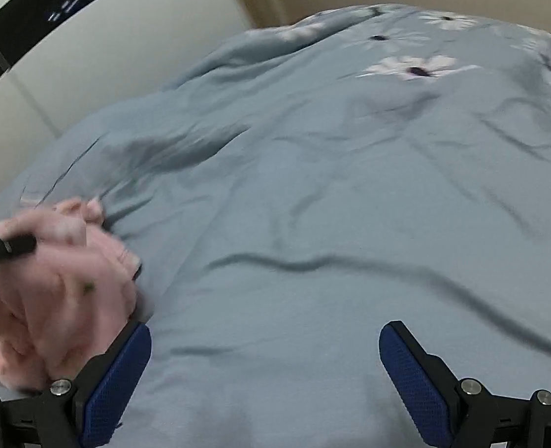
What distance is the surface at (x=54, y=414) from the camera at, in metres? 0.051 m
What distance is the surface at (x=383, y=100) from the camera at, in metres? 0.341 m
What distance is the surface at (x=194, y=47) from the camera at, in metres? 1.206 m
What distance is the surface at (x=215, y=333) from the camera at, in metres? 0.219 m
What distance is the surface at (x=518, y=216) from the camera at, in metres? 0.185 m
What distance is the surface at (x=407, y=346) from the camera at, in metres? 0.091 m
